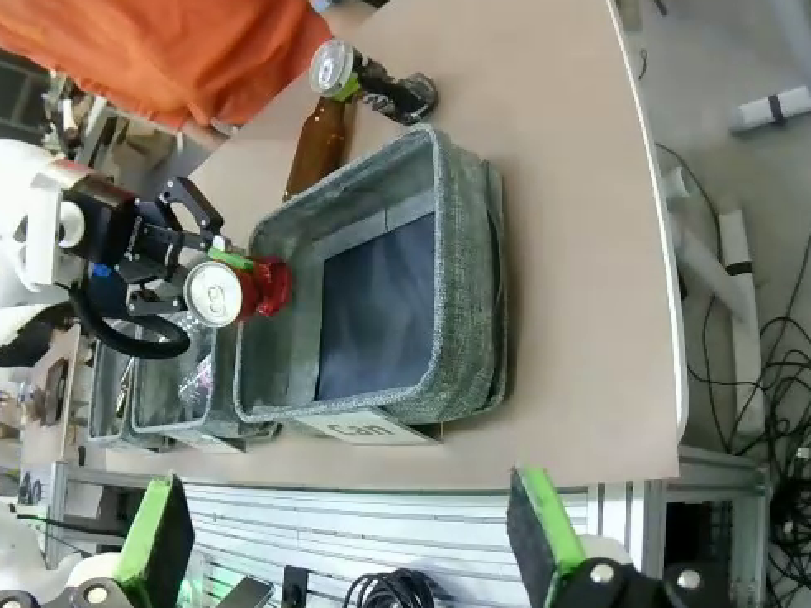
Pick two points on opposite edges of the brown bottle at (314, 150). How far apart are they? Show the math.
Actual size: about 5.6 cm
Endpoints: (298, 146), (343, 158)
Size in the image = sqrt((343 - 298)^2 + (158 - 146)^2) = 47 px
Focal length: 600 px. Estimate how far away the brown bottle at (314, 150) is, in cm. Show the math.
Distance from the camera = focal length * actual size / size in the image = 600 * 5.6 / 47 = 71.5 cm
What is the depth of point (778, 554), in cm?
84.1
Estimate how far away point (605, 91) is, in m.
0.418
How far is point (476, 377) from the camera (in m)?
0.417
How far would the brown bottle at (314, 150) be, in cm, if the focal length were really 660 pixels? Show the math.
Distance from the camera = focal length * actual size / size in the image = 660 * 5.6 / 47 = 78.6 cm
